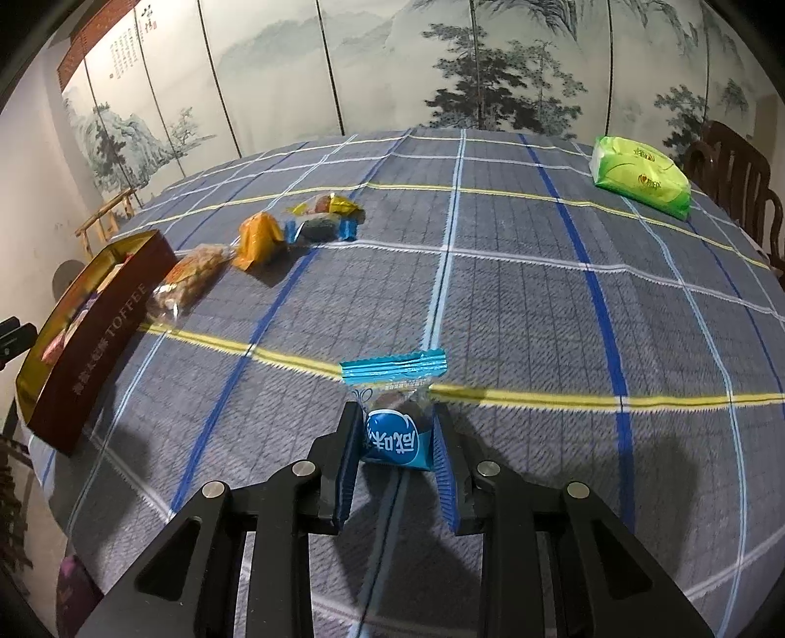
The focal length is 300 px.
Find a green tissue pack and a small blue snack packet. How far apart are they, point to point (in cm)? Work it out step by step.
Green tissue pack: pixel (625, 167), depth ≈ 22.7 cm
Small blue snack packet: pixel (391, 386), depth ≈ 11.4 cm
Gap across the image ≈ 33.6 cm
Depth gap = 22.7 − 11.4 = 11.3 cm
Total distance = √(gap across the image² + depth gap²) = √(33.6² + 11.3²) = 35.4 cm
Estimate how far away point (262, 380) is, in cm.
15.4
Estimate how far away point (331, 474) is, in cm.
7.6
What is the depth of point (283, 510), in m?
0.060
